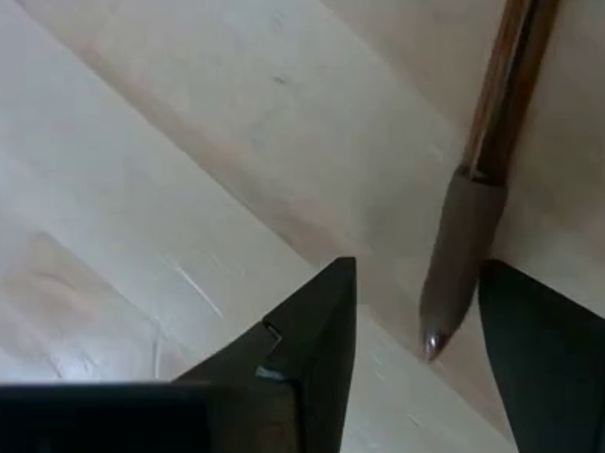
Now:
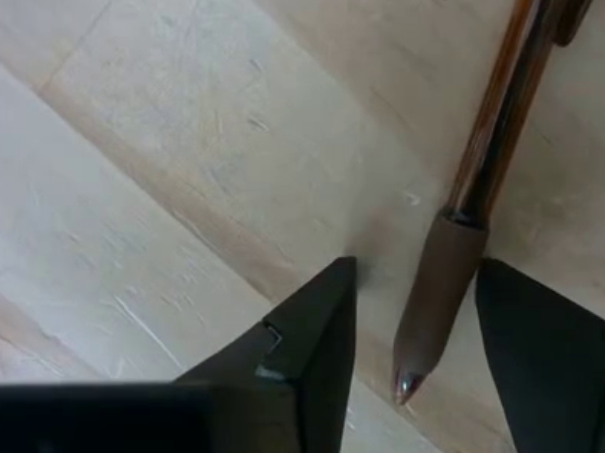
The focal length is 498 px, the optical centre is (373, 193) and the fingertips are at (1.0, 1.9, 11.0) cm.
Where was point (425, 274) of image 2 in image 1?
[446, 232]
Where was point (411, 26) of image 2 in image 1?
out of view
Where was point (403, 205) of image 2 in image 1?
[426, 160]
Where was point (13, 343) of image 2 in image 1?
[77, 290]
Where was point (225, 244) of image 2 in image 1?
[257, 199]
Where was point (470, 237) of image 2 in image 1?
[489, 195]
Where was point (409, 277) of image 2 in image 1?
[433, 232]
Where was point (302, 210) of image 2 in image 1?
[328, 165]
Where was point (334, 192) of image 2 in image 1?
[358, 147]
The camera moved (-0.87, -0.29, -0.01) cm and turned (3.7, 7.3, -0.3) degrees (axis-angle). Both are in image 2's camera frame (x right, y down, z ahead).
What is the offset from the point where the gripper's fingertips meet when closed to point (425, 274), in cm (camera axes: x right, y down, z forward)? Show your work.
In image 1: (446, 232)
Lens distortion: small
With the camera's turn undone = (446, 232) rotated by (-3.7, -7.3, 0.3) degrees = (382, 264)
Disparity in x = 382 - 425 = -43 px
Pixels from centre = 382 - 373 = 9 px
Depth = (focal length * move right - pixels from centre * move ahead) / disparity = (498 * (-0.87) - 9 * (-0.01)) / (-43) = (-433.26 - (-0.09)) / (-43) = -433.17 / (-43) = 10.1 cm
Right of the camera = (x - centre x) * depth / focal length = (425 - 373) * 10.1 / 498 = 1.1 cm
Down from the camera = (y - centre y) * depth / focal length = (274 - 193) * 10.1 / 498 = 1.6 cm
From the fingertips = (right, down, depth) - fingertips = (1.1, 1.6, 10.1) - (1.0, 1.9, 11.0) = (0.1, -0.3, -0.9) cm
Between the fingers? yes
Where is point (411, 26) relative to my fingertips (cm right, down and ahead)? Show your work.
In image 1: out of view, so can't triangulate
Depth by eye: about 10.2 cm
Right of the camera = (x - centre x) * depth / focal length = (411 - 373) * 10.2 / 498 = 0.8 cm
Down from the camera = (y - centre y) * depth / focal length = (26 - 193) * 10.2 / 498 = -3.4 cm
From the fingertips = (right, down, depth) - fingertips = (0.8, -3.4, 10.2) - (1.0, 1.9, 11.0) = (-0.2, -5.3, -0.8) cm
Between the fingers? no
